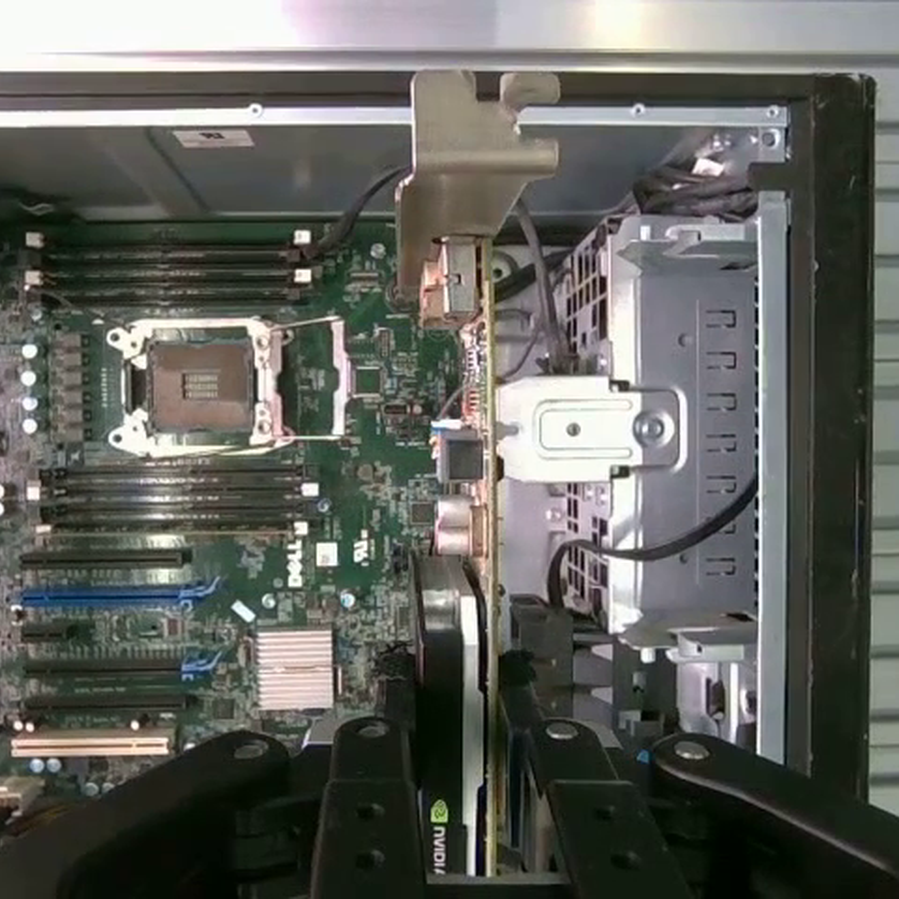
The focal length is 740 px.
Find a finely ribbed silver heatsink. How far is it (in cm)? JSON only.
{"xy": [291, 669], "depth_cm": 41.0}
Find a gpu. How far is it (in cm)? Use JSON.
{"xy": [446, 654], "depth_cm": 13.6}
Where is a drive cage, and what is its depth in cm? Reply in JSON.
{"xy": [688, 431], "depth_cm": 33.8}
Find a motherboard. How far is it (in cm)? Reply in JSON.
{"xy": [302, 506], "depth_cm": 41.1}
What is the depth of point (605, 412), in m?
0.336
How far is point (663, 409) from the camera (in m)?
0.337
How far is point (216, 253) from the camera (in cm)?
40.6
